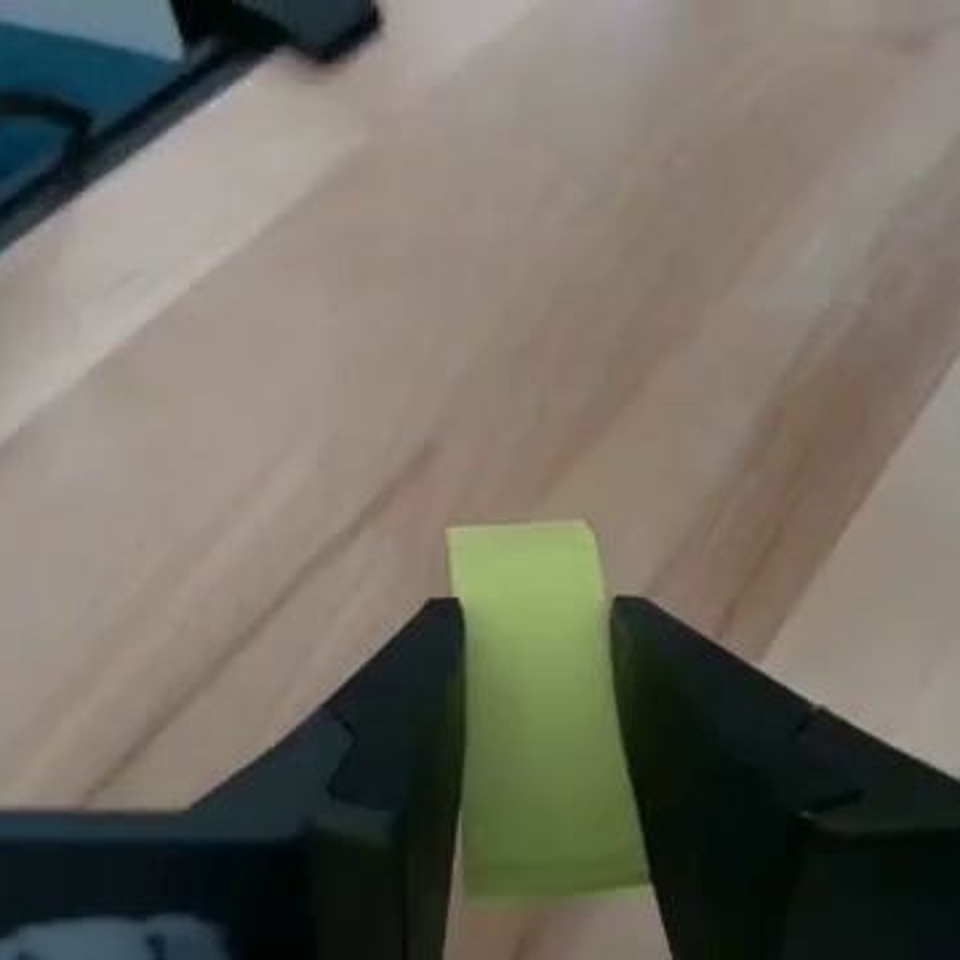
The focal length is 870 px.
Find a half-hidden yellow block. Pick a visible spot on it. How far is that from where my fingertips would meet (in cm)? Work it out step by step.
Where the fingertips would meet: at (533, 632), depth ≈ 10.9 cm
Half-hidden yellow block: at (532, 700), depth ≈ 9.8 cm
Ahead = object depth − fingertip depth = 9.8 − 10.9 = -1.1 cm
Right of the fingertips ≈ -0.1 cm
Down from the fingertips ≈ 0.6 cm
Straight-line distance = √(ahead² + right² + down²) = √((-1.1)² + (-0.1)² + 0.6²) = 1.3 cm
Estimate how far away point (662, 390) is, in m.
0.17
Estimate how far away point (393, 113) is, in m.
0.22
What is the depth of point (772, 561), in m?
0.15
